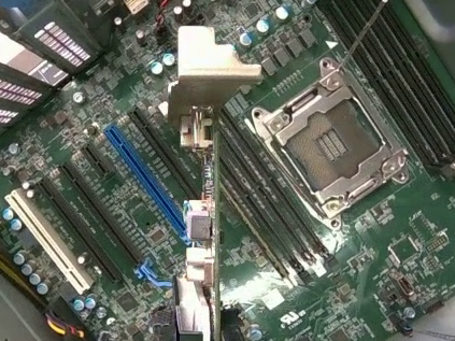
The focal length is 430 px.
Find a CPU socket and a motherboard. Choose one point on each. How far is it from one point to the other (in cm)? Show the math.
CPU socket: at (330, 141), depth ≈ 28.9 cm
Motherboard: at (347, 241), depth ≈ 29.8 cm
Offset in the image plane ≈ 7.1 cm
Depth offset = 29.8 - 28.9 = 0.9 cm
Straight-line distance = √(offset in the image plane² + depth offset²) = √(7.1² + 0.9²) = 7.2 cm
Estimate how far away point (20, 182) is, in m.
0.301
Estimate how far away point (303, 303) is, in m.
0.305
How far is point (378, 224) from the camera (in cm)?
29.6
